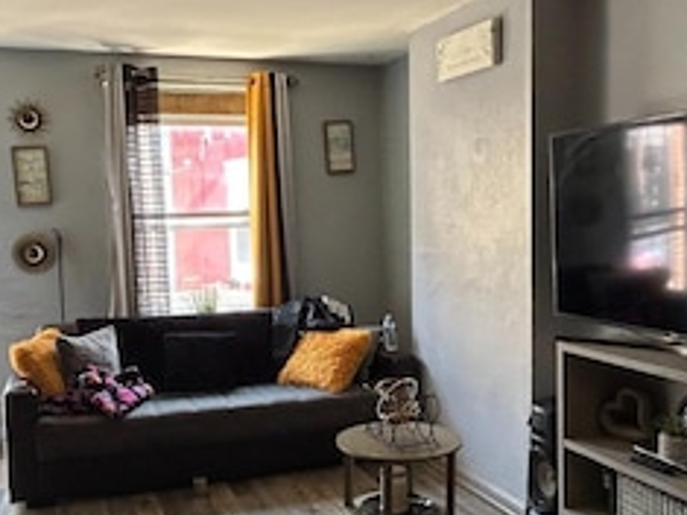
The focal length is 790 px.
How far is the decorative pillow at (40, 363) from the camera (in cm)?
380.1
